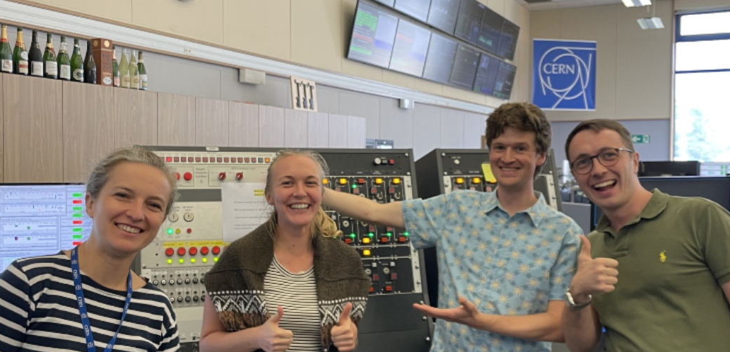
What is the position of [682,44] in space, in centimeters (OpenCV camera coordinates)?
(500, -206, 1262)

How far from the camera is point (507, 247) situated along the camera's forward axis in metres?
2.19

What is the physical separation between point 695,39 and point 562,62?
2752 millimetres

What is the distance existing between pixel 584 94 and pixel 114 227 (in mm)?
10398

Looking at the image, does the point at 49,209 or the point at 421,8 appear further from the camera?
the point at 421,8

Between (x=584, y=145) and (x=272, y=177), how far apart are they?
813 mm

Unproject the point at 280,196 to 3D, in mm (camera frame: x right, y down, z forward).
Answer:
(-217, 52, 2033)

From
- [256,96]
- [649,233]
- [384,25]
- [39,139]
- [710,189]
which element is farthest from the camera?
[384,25]

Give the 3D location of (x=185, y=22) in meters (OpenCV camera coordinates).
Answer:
(-1.28, -1.08, 5.67)

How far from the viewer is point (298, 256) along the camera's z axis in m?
2.08

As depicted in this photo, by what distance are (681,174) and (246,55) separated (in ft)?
11.2

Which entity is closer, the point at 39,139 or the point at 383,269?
the point at 383,269

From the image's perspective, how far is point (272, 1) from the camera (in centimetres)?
665

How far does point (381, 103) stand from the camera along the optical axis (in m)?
8.71

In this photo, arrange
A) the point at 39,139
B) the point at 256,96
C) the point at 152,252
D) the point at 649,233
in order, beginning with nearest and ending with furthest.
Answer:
1. the point at 649,233
2. the point at 152,252
3. the point at 39,139
4. the point at 256,96

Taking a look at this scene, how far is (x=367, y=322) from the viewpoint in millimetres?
2775

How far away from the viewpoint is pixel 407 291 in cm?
292

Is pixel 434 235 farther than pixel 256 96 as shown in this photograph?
No

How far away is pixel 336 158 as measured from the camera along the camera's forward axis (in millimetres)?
3029

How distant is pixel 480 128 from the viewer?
38.4 feet

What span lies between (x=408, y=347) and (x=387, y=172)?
27.0 inches

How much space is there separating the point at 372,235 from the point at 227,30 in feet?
11.8

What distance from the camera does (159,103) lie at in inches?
184
